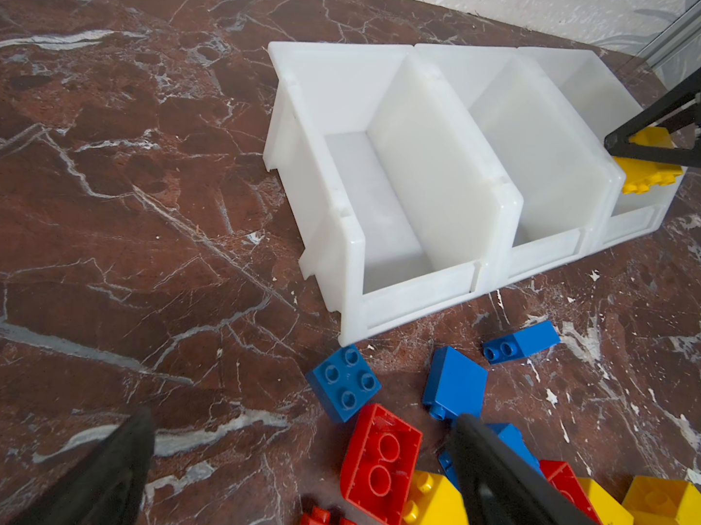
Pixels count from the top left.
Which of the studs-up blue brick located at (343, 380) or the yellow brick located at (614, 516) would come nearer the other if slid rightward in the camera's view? the studs-up blue brick
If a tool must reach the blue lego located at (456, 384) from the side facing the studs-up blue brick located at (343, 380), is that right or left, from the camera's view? left
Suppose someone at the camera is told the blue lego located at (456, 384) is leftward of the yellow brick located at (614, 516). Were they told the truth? yes
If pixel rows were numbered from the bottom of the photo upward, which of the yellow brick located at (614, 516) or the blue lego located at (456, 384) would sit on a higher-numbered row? the blue lego
